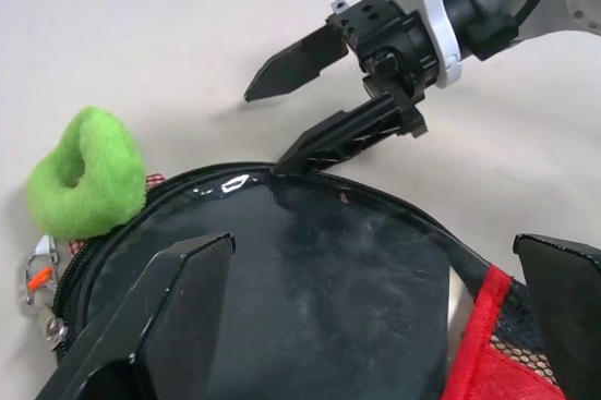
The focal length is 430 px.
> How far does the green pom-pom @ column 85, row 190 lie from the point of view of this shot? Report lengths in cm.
18.0 cm
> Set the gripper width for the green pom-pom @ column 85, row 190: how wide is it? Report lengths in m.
0.048 m
